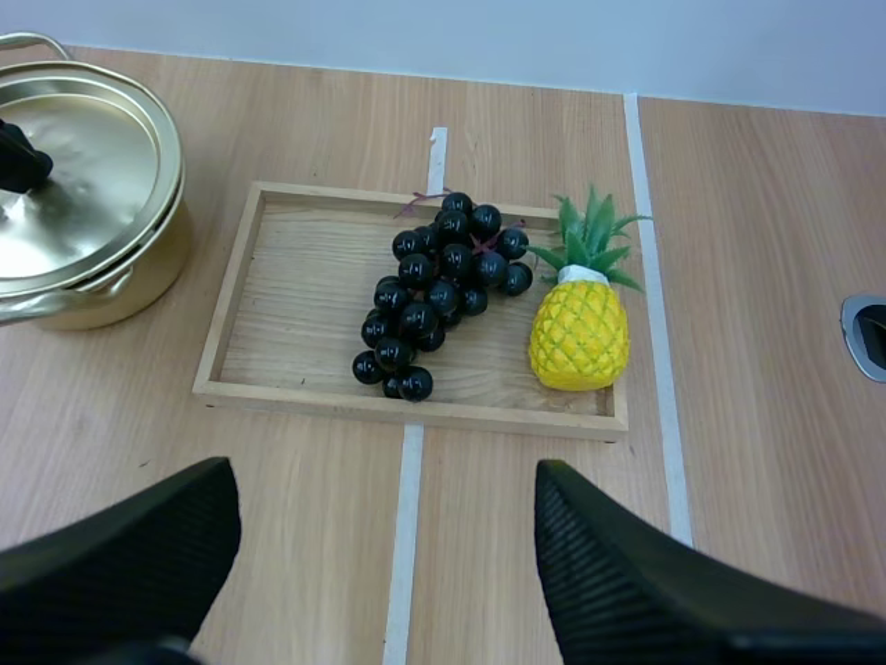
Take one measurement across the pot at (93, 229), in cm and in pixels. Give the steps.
Physical span ≈ 16.8 cm
Edge pixels: (94, 67), (94, 326)
Span in the image = 326 - 67 = 259 px
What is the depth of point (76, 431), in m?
0.33
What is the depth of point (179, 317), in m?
0.36
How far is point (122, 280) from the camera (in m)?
0.30
